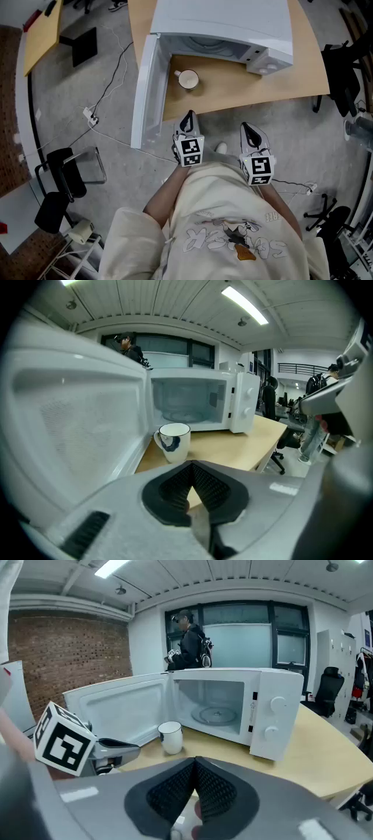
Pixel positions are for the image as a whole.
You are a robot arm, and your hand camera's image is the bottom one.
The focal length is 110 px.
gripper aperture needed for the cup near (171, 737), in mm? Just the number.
66

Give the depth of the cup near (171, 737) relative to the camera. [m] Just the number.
0.31

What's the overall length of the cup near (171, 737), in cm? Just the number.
11

